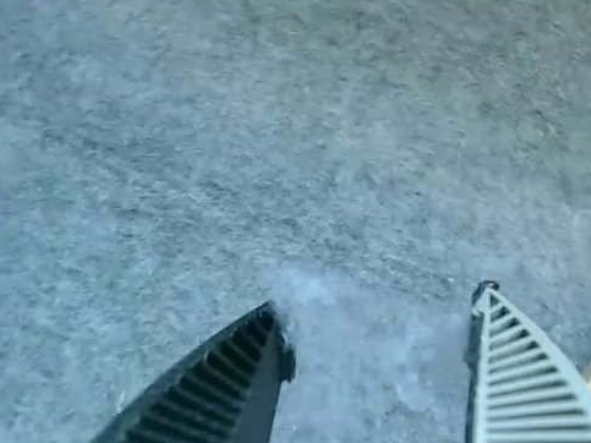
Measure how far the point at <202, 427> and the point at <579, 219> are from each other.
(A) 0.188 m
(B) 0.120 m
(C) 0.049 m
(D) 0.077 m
A
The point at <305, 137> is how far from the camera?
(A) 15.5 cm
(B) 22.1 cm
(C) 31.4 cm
B
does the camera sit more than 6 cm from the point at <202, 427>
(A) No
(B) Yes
B
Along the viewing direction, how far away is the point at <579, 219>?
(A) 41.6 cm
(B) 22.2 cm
B
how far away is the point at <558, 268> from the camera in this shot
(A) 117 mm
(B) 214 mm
B
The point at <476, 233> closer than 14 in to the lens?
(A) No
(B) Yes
B
